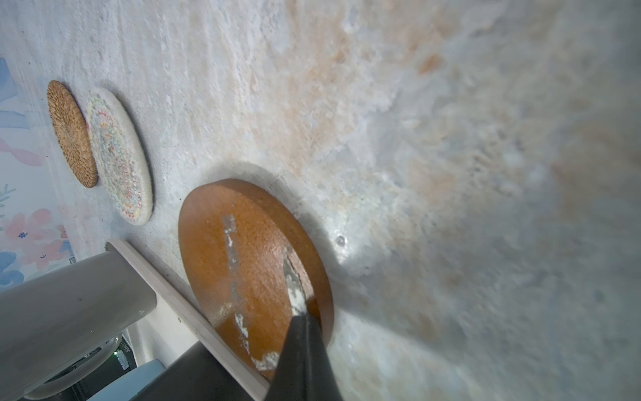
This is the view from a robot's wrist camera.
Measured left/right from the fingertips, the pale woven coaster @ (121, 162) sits 14.3 cm to the left.
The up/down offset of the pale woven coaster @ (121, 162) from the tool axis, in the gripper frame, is 3.2 cm up.
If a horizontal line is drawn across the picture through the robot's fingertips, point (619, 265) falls above it.
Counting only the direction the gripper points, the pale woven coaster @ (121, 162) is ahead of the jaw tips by 11.4 cm.
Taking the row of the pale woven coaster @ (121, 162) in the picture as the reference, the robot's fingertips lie below it.
